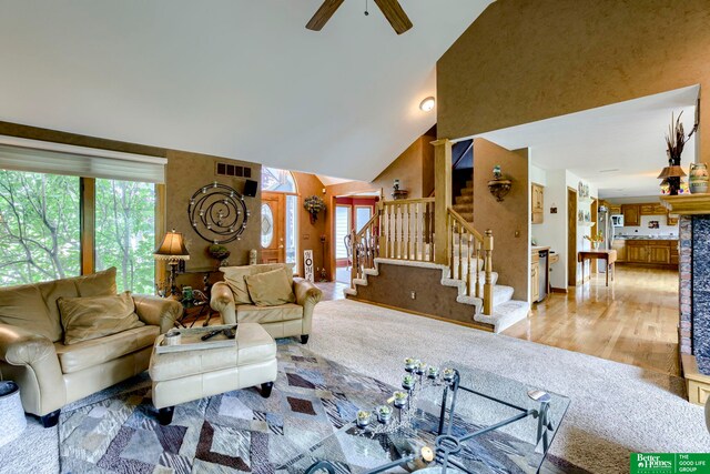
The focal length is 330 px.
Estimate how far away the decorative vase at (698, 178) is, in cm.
266.8
